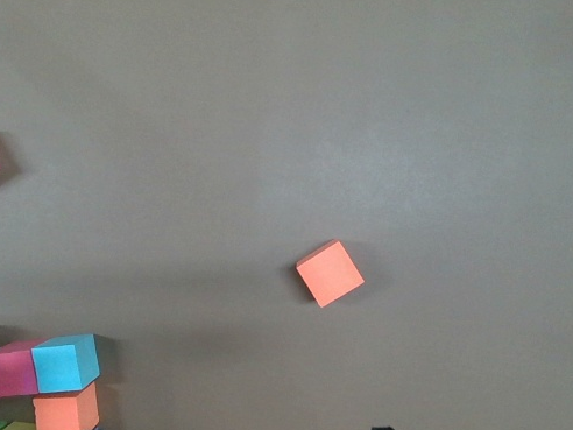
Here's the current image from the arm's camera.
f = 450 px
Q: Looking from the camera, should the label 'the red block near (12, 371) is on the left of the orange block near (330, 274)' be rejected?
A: no
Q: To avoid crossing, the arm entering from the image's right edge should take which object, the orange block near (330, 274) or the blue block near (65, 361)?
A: the orange block
